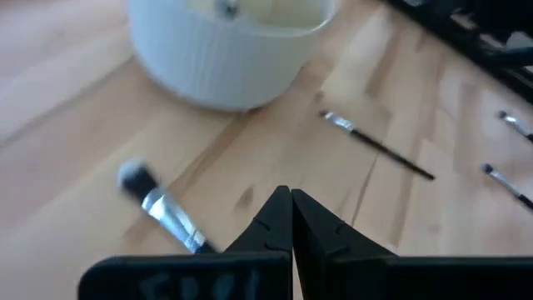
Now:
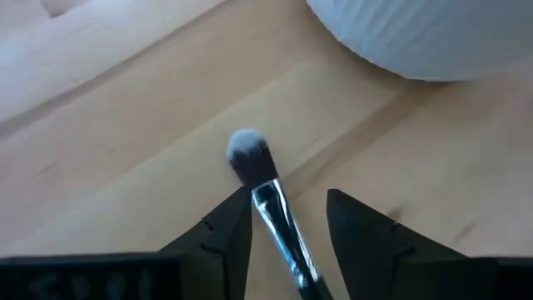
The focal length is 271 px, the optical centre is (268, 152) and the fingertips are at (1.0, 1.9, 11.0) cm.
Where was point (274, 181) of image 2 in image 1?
[158, 191]
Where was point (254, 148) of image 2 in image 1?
[136, 173]
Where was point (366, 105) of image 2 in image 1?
[209, 133]
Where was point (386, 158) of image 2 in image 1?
[232, 162]
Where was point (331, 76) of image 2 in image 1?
[181, 120]
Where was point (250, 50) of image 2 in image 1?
[119, 113]
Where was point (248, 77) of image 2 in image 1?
[122, 130]
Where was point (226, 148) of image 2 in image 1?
[118, 178]
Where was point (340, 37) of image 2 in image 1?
[178, 93]
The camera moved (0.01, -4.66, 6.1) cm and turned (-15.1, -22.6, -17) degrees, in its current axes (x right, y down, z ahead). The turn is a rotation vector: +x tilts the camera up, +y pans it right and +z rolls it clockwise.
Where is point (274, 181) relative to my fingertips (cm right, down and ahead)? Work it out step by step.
Match in image 1: (158, 191)
Lens distortion: small
Corrected for the turn = (158, 191) rotated by (15.1, 22.6, 17) degrees = (273, 103)
Disparity in y = 103 − 181 = -78 px
Pixels from centre = 103 − 152 = -49 px
Depth = (focal length × move down − pixels from centre × move ahead) / disparity = (271 × (-4.66) − (-49) × 6.1) / (-78) = (-1262.86 − (-298.9)) / (-78) = -963.96 / (-78) = 12.4 cm
Right of the camera = (x − centre x) × depth / focal length = (274 − 268) × 12.4 / 271 = 0.3 cm
Down from the camera = (y − centre y) × depth / focal length = (181 − 152) × 12.4 / 271 = 1.3 cm
From the fingertips = (right, down, depth) − fingertips = (0.3, 1.3, 12.4) − (1.0, 1.9, 11.0) = (-0.7, -0.6, 1.4) cm
Between the fingers? maybe
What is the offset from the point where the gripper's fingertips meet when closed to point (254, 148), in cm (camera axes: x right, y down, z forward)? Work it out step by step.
Match in image 1: (136, 173)
Lens distortion: small
Corrected for the turn = (136, 173) rotated by (15.1, 22.6, 17) degrees = (259, 81)
Disparity in y = 81 − 148 = -67 px
Pixels from centre = 81 − 152 = -71 px
Depth = (focal length × move down − pixels from centre × move ahead) / disparity = (271 × (-4.66) − (-71) × 6.1) / (-67) = (-1262.86 − (-433.1)) / (-67) = -829.76 / (-67) = 12.4 cm
Right of the camera = (x − centre x) × depth / focal length = (254 − 268) × 12.4 / 271 = -0.6 cm
Down from the camera = (y − centre y) × depth / focal length = (148 − 152) × 12.4 / 271 = -0.2 cm
From the fingertips = (right, down, depth) − fingertips = (-0.6, -0.2, 12.4) − (1.0, 1.9, 11.0) = (-1.6, -2.1, 1.4) cm
Between the fingers? no
